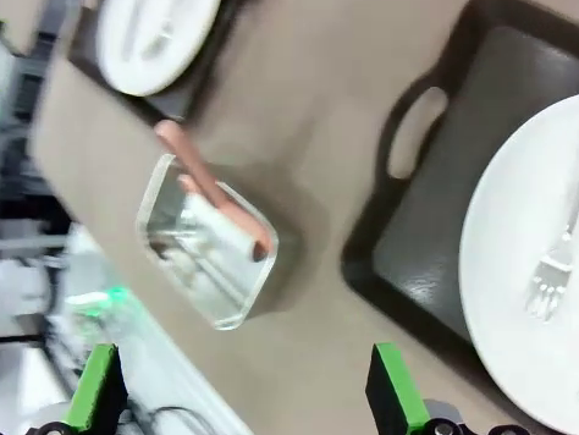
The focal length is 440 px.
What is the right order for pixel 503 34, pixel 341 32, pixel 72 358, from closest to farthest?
pixel 503 34
pixel 341 32
pixel 72 358

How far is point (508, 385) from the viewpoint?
0.978 feet

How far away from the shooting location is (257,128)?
47.9 cm

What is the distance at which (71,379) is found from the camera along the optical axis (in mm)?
1011

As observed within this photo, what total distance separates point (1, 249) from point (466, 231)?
211.8 cm

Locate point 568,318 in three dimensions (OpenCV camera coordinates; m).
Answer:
(0.214, 0.073, 0.284)

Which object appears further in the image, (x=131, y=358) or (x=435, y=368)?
(x=131, y=358)

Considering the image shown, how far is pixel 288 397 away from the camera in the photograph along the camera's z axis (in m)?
0.451

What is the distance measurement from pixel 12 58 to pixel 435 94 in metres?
1.709

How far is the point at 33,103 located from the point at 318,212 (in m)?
1.650

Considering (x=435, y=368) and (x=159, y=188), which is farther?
(x=159, y=188)

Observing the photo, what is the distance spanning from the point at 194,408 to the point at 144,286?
29.8 centimetres

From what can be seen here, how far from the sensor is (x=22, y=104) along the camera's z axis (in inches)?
60.65

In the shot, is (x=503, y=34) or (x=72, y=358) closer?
(x=503, y=34)

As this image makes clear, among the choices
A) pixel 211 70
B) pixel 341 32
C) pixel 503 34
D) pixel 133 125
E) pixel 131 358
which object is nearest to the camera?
pixel 503 34

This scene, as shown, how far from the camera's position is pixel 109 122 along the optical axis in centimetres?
65.1

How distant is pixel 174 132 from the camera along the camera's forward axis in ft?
1.133

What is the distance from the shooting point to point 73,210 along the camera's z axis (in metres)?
0.721

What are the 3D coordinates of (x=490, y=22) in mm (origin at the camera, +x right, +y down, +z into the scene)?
(172, -165, 324)

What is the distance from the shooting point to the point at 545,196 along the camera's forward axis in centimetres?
29.4

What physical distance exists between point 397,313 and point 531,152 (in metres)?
0.172

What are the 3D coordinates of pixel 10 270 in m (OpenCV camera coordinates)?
(-0.531, 0.097, 0.723)

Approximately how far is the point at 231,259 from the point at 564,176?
0.354 metres
